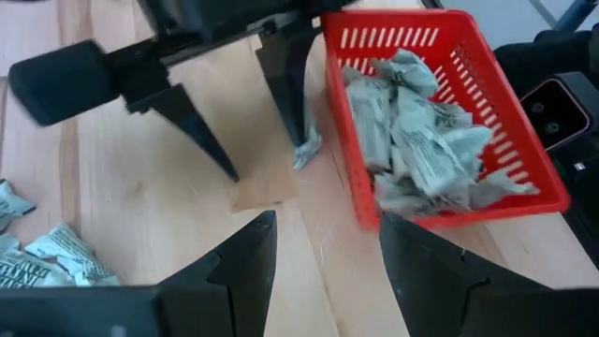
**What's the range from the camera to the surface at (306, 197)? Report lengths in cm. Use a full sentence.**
The surface at (306, 197) lies at roughly 20.5 cm from the camera.

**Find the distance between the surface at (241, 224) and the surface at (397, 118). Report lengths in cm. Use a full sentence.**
The estimated distance from the surface at (397, 118) to the surface at (241, 224) is 12.3 cm.

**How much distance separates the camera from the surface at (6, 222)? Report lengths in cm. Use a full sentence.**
The surface at (6, 222) sits 17.4 cm from the camera.

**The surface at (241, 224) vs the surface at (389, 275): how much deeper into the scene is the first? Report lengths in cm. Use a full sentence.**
Relative to the camera, the surface at (241, 224) is deeper than the surface at (389, 275) by 9.6 cm.

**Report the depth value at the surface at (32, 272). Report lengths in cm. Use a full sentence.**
From the lens, the surface at (32, 272) is about 16.2 cm away.

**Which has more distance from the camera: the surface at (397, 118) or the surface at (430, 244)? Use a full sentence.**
Between the surface at (430, 244) and the surface at (397, 118), the greater distance from the camera belongs to the surface at (397, 118).

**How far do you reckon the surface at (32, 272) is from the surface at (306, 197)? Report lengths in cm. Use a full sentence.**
The direct distance between the surface at (32, 272) and the surface at (306, 197) works out to 15.9 cm.

